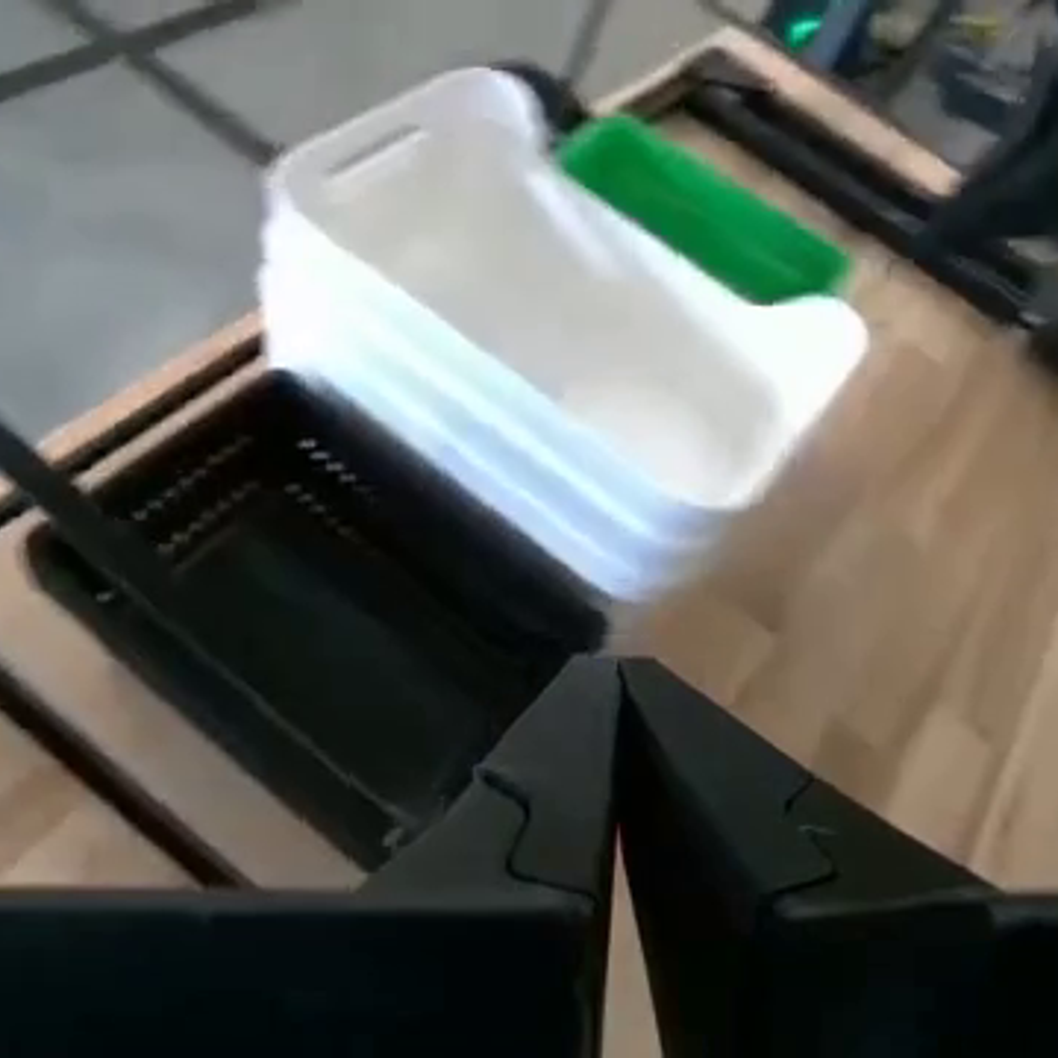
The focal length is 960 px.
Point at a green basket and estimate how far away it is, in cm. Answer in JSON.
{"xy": [777, 263], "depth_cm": 52.4}
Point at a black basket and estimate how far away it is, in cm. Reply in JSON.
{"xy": [398, 621], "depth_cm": 38.0}
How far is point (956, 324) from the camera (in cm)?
70.1
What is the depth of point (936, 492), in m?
0.589
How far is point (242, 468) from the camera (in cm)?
35.6
